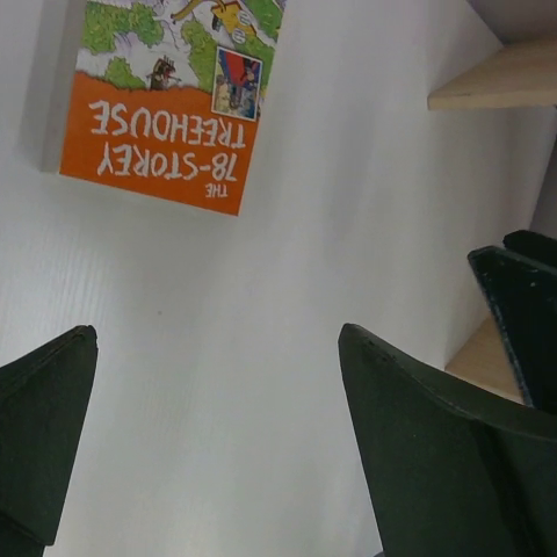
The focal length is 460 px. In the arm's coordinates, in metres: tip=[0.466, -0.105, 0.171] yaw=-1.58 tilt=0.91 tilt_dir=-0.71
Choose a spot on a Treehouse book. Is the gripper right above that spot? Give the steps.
Treehouse book: at (173, 74)
Going straight down, the gripper lands at: (55, 269)
Error right in the picture: about 0.065 m
Error up in the picture: about 0.109 m
Picture right, in the arm's axes = (cos(yaw), sin(yaw)) = (cos(-1.58), sin(-1.58)) = (-0.009, -1.000)
Picture up, in the arm's axes = (-sin(yaw), cos(yaw)) = (1.000, -0.009)
Move = error right * picture right + error up * picture up = 0.065 * (-0.009, -1.000) + 0.109 * (1.000, -0.009) = (0.108, -0.066) m
Target = tip + move = (0.466, -0.105) + (0.108, -0.066) = (0.574, -0.171) m
Distance to move = sqrt(0.108^2 + (-0.066)^2) = 0.127 m
Lined up (within 0.02 m)? 0.127 >= 0.02, so no
